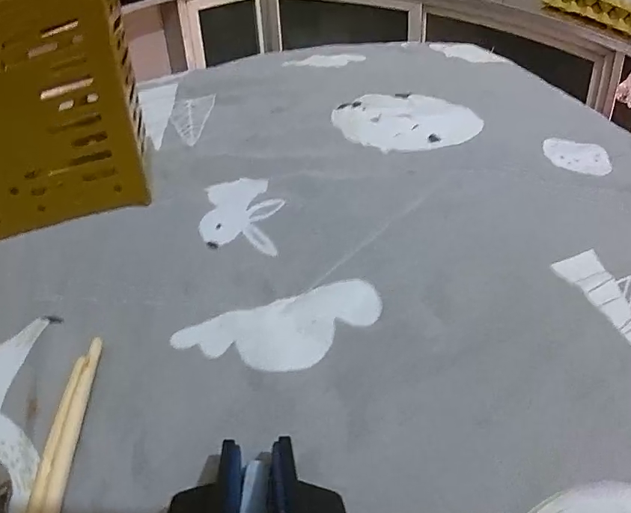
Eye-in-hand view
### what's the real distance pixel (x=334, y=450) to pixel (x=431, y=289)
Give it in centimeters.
8.1

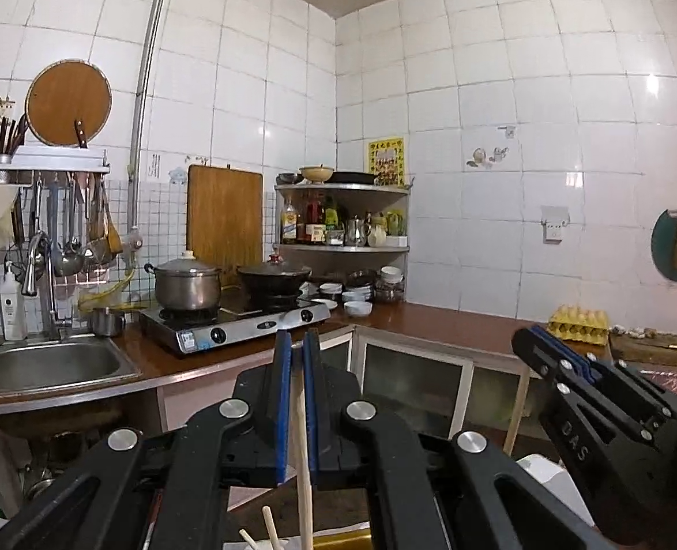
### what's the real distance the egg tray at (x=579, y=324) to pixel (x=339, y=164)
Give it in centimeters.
171.3

